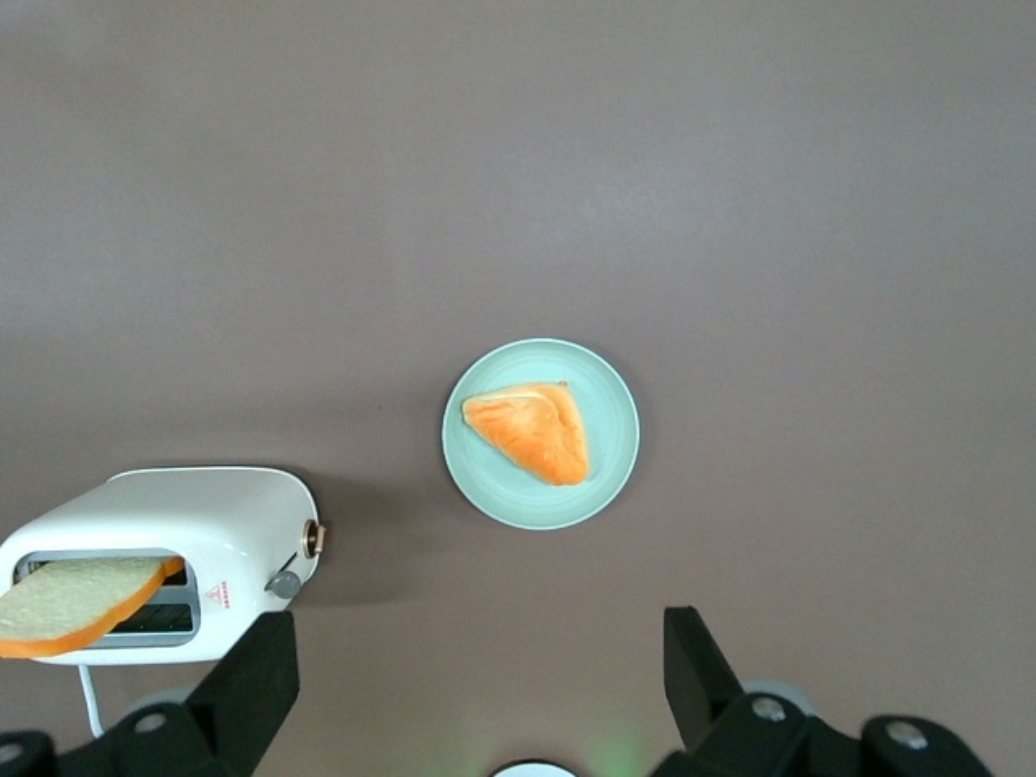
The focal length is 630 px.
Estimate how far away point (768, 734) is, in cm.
8.8
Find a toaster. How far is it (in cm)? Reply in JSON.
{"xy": [243, 526], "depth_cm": 52.7}
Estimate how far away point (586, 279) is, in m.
0.63
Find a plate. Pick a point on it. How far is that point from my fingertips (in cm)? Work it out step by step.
Where the fingertips would meet: pixel (486, 604), depth ≈ 15.5 cm
Plate: pixel (494, 484), depth ≈ 65.4 cm
Forward = object depth - fingertip depth = 65.4 - 15.5 = 49.9 cm
Right of the fingertips ≈ -2.2 cm
Down from the fingertips ≈ 4.5 cm
Straight-line distance = √(forward² + right² + down²) = √(49.9² + (-2.2)² + 4.5²) = 50.2 cm
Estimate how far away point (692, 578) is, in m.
0.68
